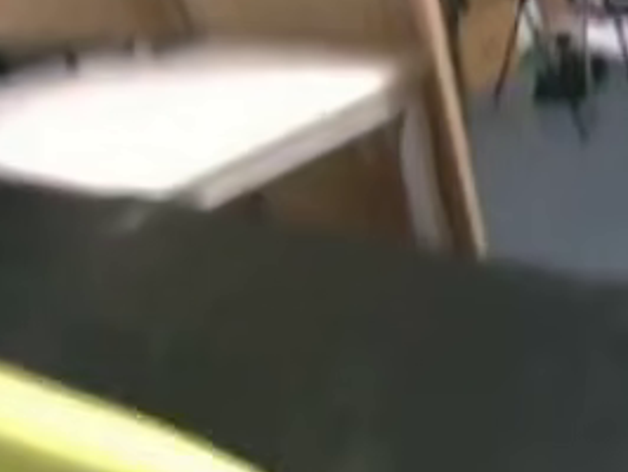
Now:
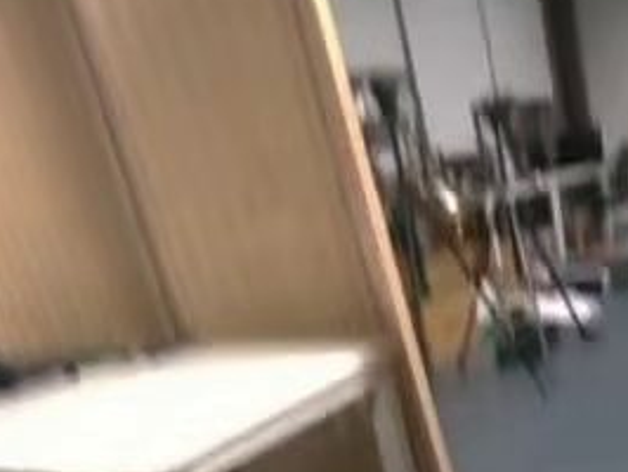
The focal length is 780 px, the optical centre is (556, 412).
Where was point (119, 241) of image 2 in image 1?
out of view
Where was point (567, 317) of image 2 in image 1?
[617, 49]
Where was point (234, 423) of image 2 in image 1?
[247, 140]
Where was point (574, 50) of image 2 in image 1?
out of view
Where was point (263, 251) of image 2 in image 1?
out of view
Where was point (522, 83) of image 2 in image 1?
out of view
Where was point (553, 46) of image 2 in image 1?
out of view
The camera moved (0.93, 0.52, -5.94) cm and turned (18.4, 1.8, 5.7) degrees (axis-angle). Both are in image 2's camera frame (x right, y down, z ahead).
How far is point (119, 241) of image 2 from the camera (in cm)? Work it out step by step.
Match in image 1: out of view, so can't triangulate
Depth ≈ 214.2 cm
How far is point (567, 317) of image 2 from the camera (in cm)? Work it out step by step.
Match in image 1: (617, 49)
Lens distortion: small
Corrected for the turn = (617, 49) rotated by (-18.4, -1.8, -5.7) degrees = (567, 320)
Parallax in y = 320 - 317 = 3 px, too small to triangulate
Depth ≈ 461.9 cm
